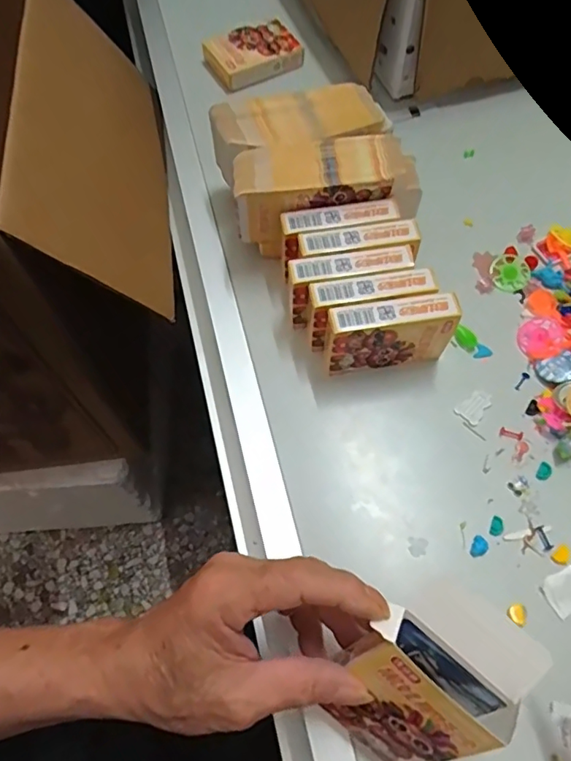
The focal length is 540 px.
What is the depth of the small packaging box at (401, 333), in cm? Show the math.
Edge pixels: (326, 341), (459, 323)
True span: about 9.9 cm
Span in the image = sqrt((459 - 326)^2 + (341 - 323)^2) = 134 px
Distance = focal length * true span / span in the image = 540 * 9.9 / 134 = 39.9 cm
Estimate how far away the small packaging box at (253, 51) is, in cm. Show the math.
Edge pixels: (209, 69), (296, 38)
True span: about 9.8 cm
Span in the image = sqrt((296 - 209)^2 + (69 - 38)^2) = 92 px
Distance = focal length * true span / span in the image = 540 * 9.8 / 92 = 57.5 cm
